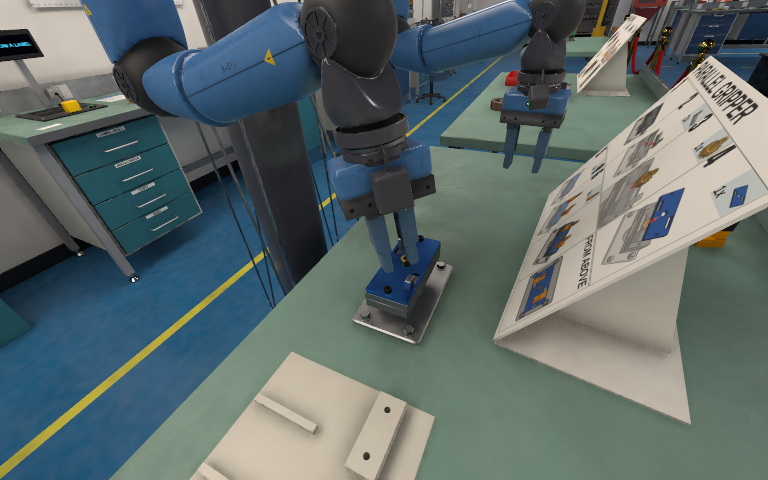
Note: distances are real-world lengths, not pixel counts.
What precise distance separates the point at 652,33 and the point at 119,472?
11.898 metres

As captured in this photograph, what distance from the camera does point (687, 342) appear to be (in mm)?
377

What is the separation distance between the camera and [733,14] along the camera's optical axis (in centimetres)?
552.3

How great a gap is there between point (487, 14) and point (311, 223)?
61.8 cm

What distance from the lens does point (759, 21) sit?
7.107 m

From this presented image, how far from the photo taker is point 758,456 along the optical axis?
282 millimetres

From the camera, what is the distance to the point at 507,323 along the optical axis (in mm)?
386

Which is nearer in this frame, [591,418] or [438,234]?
[591,418]

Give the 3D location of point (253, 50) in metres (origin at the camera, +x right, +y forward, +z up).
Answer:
(-0.110, 0.263, 0.160)

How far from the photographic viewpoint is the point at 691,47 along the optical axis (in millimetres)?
5961

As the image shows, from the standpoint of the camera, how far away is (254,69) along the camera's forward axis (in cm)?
27.2

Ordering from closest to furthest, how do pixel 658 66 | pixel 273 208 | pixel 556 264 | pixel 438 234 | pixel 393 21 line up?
1. pixel 393 21
2. pixel 556 264
3. pixel 438 234
4. pixel 273 208
5. pixel 658 66

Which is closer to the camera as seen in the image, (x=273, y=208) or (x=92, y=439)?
(x=273, y=208)

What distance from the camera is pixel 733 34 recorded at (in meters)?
7.581

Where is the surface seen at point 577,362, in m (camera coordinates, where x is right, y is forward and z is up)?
(0.224, 0.361, -0.142)

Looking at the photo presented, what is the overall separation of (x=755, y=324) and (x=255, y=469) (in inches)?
23.92

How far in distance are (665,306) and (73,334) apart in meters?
2.207

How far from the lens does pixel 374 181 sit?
268 millimetres

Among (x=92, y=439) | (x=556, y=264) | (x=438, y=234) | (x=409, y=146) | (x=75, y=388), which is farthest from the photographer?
(x=75, y=388)

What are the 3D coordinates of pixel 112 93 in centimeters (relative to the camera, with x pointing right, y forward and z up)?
(-175.4, 201.1, 94.6)

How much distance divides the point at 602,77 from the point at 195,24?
110.57 inches

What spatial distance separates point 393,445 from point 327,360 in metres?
0.124

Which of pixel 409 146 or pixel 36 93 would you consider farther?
pixel 36 93
